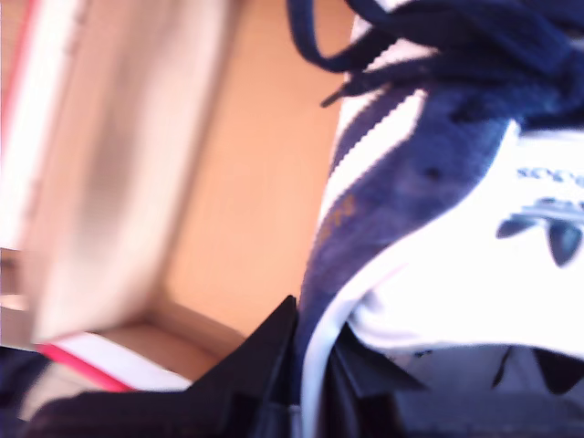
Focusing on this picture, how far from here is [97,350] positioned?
30.9 cm

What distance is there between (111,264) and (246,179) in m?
0.134

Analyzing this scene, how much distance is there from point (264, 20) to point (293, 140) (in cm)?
11.8

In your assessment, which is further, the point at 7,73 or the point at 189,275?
the point at 7,73

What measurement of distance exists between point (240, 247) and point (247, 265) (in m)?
0.018

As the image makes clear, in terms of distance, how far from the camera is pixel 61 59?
0.428 meters

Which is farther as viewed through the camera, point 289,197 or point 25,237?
point 25,237

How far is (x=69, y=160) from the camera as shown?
31.5 centimetres

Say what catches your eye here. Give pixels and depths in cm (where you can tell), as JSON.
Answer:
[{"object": "box", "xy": [228, 182], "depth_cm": 38.0}, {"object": "navy laces", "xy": [407, 71]}]

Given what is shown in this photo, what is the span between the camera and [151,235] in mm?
375

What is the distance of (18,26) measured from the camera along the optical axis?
0.488 metres

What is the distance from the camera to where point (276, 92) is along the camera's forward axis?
0.373 metres

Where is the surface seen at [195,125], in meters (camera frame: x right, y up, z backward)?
(-0.094, 0.087, -0.385)

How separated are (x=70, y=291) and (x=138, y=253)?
0.215 ft

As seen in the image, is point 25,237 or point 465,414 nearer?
point 465,414

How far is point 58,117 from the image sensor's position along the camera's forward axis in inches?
17.19

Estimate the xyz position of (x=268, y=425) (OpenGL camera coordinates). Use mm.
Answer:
(-6, -41, -83)

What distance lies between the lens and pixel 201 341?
0.377 metres
